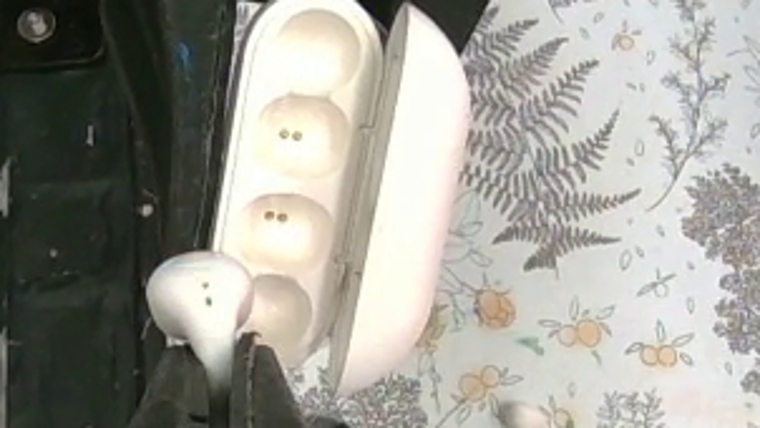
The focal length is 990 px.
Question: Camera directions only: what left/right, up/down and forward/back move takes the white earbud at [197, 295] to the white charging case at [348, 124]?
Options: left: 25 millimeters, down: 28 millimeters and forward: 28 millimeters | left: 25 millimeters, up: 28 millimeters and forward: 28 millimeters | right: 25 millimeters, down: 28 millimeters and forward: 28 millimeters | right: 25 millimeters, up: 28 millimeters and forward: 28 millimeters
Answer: right: 25 millimeters, up: 28 millimeters and forward: 28 millimeters

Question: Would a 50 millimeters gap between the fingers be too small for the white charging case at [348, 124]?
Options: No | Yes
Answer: No

